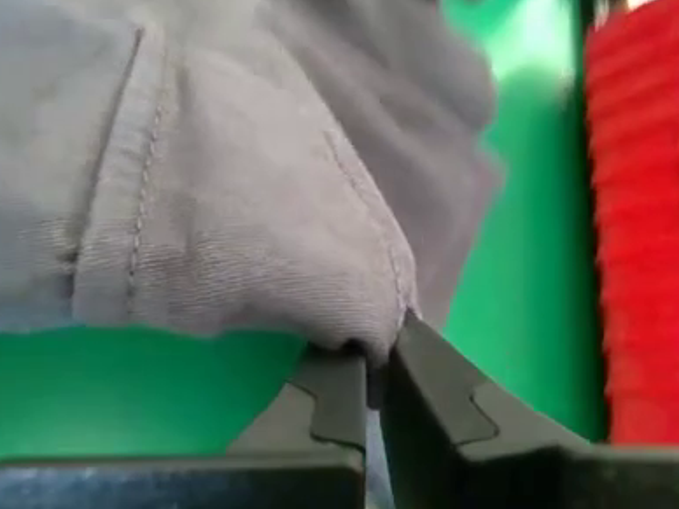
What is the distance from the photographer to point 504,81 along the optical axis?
460 mm

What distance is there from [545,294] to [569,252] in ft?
0.20

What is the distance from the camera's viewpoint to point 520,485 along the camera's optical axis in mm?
47

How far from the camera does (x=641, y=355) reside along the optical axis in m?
0.38

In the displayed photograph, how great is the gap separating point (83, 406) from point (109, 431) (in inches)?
0.50

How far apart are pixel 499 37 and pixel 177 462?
1.643ft

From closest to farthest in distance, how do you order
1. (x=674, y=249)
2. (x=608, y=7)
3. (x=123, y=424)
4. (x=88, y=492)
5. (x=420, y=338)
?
(x=88, y=492) → (x=420, y=338) → (x=123, y=424) → (x=674, y=249) → (x=608, y=7)

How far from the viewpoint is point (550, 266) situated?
43.2cm

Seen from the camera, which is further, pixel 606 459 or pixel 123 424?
pixel 123 424

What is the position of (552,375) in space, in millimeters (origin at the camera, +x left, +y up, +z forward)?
(-145, -83, 395)

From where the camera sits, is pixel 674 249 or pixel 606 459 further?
pixel 674 249

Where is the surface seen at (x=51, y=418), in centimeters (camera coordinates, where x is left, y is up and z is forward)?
(9.7, -5.5, 18.6)

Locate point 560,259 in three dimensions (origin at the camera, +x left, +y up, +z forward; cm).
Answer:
(-17.0, -0.4, 44.4)

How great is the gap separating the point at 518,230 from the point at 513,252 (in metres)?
0.02

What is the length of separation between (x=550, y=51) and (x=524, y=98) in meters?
0.09

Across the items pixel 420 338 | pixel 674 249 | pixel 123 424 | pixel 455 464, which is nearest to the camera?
pixel 455 464

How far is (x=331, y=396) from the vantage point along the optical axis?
0.231 feet

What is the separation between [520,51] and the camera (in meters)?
0.49

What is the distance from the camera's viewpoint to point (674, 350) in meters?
0.36

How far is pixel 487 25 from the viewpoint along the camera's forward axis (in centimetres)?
46.6

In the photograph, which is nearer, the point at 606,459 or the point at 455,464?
the point at 606,459

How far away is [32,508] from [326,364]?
0.05 meters

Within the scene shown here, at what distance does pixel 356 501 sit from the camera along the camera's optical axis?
0.04 m
